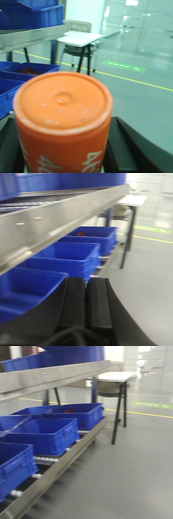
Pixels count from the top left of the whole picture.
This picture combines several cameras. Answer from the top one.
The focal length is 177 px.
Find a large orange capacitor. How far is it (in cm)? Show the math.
Pixel: (63, 122)
Edge pixels: (15, 122), (110, 122)
Apparent size = 110 - 15 = 95 px
True size ≈ 4.2 cm
Distance from the camera = focal length × true size / apparent size = 177 × 4.2 / 95 = 7.8 cm
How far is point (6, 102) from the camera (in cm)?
113.1
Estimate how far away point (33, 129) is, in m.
0.072
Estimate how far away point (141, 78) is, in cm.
413.0
